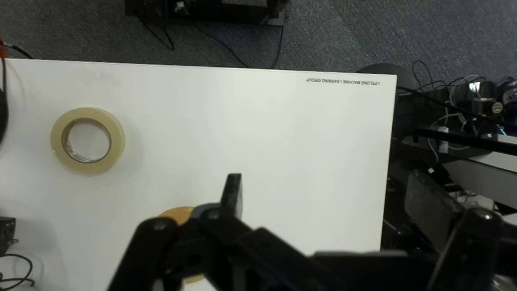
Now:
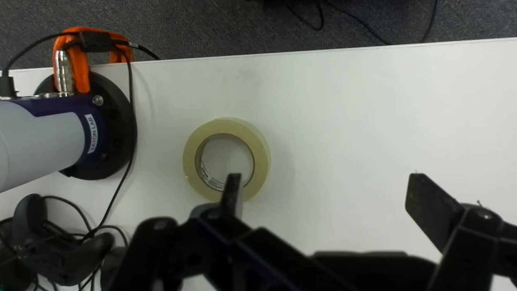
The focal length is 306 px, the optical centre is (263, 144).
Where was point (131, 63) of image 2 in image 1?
[6, 59]
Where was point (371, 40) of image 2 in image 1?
[235, 62]
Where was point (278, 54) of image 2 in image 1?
[130, 65]
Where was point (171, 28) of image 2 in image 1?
[47, 29]
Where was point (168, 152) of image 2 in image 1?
[38, 132]
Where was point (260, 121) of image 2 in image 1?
[117, 111]
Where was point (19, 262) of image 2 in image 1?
out of view
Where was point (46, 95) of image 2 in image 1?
out of view
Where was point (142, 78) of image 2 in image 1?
[15, 72]
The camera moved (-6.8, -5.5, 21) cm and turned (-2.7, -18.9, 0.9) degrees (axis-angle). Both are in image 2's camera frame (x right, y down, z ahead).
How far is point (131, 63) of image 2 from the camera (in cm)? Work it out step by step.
Same point in image 1: (6, 59)
Lens distortion: small
Without the rotation = (6, 59) rotated by (2.7, 18.9, -0.9) degrees = (142, 63)
Disparity in x = 142 − 131 = 11 px
Pixels from centre = 142 − 263 = -121 px
Depth = (focal length × move right − pixels from centre × move ahead) / disparity = (306 × (-6.8) − (-121) × 21) / 11 = (-2080.8 − (-2541)) / 11 = 460.2 / 11 = 41.8 cm
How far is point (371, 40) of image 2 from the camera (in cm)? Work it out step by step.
Same point in image 1: (235, 62)
Lens distortion: small
Without the rotation = (235, 62) rotated by (2.7, 18.9, -0.9) degrees = (336, 44)
Disparity in x = 336 − 371 = -35 px
Pixels from centre = 336 − 263 = 73 px
Depth = (focal length × move right − pixels from centre × move ahead) / disparity = (306 × (-6.8) − 73 × 21) / (-35) = (-2080.8 − 1533) / (-35) = -3613.8 / (-35) = 103.3 cm
